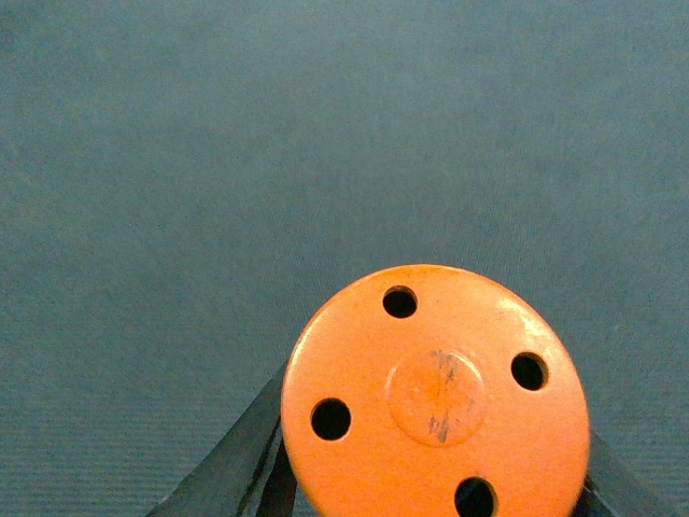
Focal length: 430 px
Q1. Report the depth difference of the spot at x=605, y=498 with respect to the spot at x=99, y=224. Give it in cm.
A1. -21.5

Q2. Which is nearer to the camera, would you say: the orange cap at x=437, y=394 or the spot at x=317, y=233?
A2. orange cap at x=437, y=394

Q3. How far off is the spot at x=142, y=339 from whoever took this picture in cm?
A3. 22.4

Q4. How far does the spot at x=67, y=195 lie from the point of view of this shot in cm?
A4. 29.8

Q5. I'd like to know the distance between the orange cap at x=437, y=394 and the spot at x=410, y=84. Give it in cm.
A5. 37.5

